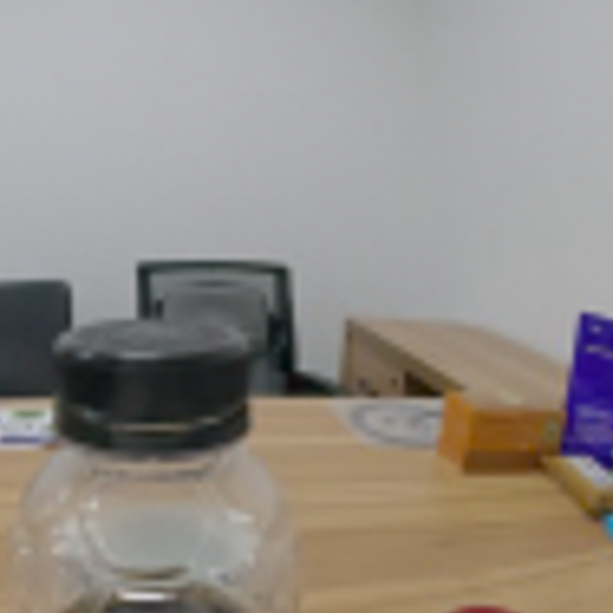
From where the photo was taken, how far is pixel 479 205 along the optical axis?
5.860 ft

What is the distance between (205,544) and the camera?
0.314 ft

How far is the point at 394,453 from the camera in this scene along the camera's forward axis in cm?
66.6

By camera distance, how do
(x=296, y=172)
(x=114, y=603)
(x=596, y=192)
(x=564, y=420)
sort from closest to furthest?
(x=114, y=603) < (x=564, y=420) < (x=596, y=192) < (x=296, y=172)

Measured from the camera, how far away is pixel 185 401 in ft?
0.316

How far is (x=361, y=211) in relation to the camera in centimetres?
200.6

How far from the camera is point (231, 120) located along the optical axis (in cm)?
183.5

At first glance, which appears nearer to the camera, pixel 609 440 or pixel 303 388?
pixel 609 440

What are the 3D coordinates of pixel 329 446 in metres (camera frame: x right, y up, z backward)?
(0.029, -0.163, -0.661)

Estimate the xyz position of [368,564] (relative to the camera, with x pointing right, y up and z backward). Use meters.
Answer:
(0.056, -0.198, -0.418)

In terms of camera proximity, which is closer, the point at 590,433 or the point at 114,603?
the point at 114,603

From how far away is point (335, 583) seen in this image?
1.271ft

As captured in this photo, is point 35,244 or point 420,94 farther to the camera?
point 420,94

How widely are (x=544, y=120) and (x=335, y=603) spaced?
1.463 meters

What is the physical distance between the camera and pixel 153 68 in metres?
1.735

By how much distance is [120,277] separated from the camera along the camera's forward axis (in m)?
1.775

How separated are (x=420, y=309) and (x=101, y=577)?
2057 millimetres

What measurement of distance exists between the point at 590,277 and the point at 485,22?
0.892 metres

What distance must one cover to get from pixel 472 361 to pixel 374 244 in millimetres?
865

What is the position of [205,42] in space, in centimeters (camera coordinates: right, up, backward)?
(-27.8, 91.9, -177.7)

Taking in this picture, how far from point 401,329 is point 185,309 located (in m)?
0.587

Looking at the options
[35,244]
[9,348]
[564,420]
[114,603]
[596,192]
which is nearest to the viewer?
[114,603]

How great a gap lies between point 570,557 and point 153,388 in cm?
49.8
